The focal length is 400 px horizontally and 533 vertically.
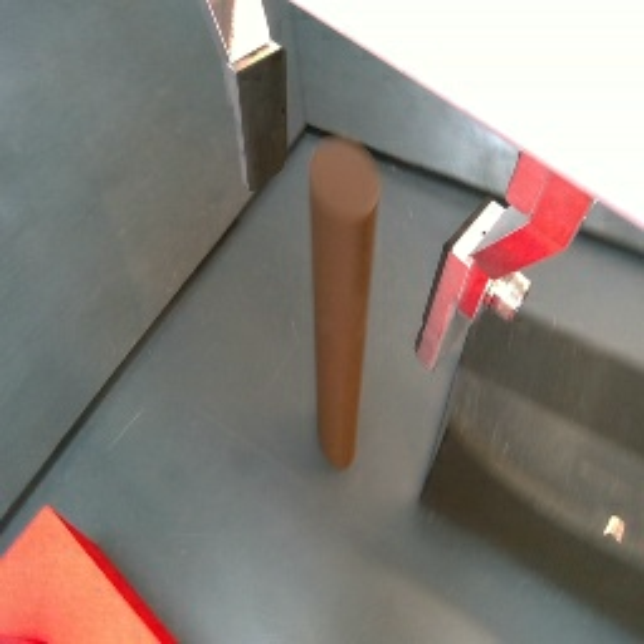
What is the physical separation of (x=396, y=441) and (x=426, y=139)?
8.91 inches

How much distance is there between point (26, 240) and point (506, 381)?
1.036 ft

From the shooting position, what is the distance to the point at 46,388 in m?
0.246

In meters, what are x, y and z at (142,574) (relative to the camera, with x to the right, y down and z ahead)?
(-0.096, 0.105, 0.219)

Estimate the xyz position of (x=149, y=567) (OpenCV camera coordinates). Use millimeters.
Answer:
(-93, 103, 220)

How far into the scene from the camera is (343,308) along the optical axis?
0.154 meters

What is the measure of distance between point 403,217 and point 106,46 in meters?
0.254

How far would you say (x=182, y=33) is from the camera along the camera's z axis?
1.070ft

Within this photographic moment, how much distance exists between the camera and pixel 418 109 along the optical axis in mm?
369

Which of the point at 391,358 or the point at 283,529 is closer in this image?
the point at 283,529

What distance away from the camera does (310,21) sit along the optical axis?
1.326ft

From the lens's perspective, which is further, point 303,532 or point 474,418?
point 474,418

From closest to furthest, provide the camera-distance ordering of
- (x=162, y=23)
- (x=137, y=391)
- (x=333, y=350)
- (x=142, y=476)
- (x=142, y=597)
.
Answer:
(x=333, y=350), (x=142, y=597), (x=142, y=476), (x=137, y=391), (x=162, y=23)

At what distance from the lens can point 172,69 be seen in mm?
318

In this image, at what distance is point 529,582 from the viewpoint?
0.694 ft

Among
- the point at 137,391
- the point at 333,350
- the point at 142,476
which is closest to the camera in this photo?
the point at 333,350

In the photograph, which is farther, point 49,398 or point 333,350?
point 49,398

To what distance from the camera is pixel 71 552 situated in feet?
0.582

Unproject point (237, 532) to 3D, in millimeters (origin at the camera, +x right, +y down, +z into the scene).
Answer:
(-45, 91, 228)

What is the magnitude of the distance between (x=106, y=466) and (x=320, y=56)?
34.3 cm

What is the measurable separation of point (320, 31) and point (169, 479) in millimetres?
349

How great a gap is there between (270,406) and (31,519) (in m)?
0.151

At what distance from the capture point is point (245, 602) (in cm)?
21.1
